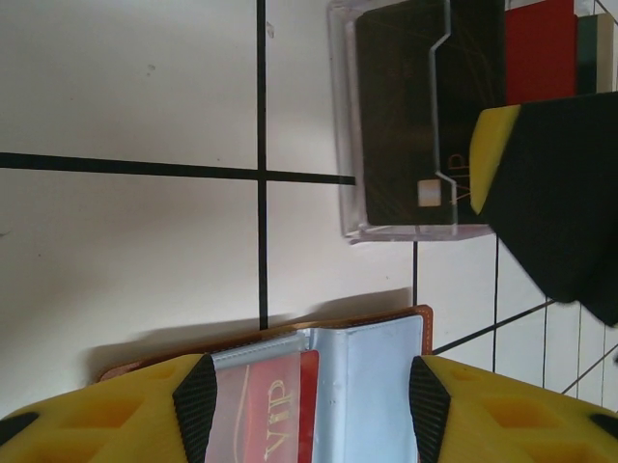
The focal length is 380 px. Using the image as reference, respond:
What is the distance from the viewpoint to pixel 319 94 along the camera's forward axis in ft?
0.537

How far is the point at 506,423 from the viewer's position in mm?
70

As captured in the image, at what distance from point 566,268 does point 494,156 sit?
37 millimetres

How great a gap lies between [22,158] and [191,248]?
2.11 inches

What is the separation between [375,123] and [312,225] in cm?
5.4

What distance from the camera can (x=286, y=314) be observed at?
158mm

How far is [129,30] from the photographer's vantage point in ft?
0.379

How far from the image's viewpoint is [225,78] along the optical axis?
13.6cm

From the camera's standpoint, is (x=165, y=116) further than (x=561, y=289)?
Yes

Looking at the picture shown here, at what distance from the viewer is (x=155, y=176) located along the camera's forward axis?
0.403ft

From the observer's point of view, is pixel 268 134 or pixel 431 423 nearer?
pixel 431 423

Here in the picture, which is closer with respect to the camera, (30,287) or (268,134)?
(30,287)

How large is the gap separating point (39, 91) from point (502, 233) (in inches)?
5.38

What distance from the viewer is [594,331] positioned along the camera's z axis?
44.4 cm

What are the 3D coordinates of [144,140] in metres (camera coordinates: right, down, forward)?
(-0.051, -0.029, 0.120)

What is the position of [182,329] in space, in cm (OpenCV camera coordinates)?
(-4.3, 3.3, 13.1)

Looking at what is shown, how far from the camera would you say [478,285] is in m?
0.260

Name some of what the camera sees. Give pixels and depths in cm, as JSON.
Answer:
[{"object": "card holder", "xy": [377, 386], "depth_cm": 18.0}]
